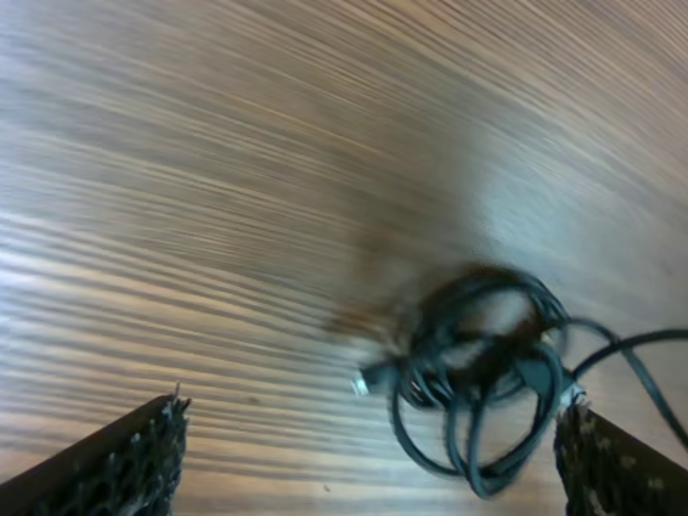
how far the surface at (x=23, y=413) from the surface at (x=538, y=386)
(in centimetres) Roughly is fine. 26 cm
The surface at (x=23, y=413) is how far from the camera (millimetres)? 215 mm
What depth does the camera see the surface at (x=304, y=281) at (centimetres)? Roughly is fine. 23 cm
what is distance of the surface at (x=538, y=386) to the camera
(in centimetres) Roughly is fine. 26 cm
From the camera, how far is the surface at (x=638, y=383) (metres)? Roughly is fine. 0.34 m
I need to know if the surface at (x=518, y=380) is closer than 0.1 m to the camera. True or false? False
